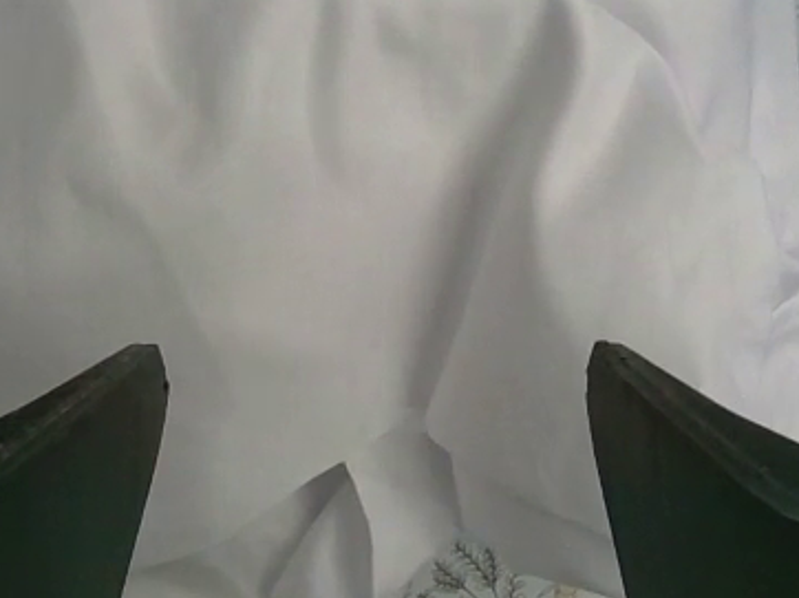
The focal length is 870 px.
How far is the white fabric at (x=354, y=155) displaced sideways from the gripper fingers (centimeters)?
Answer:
left by 0.6 centimeters
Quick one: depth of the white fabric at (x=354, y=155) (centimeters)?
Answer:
around 22.0 centimeters
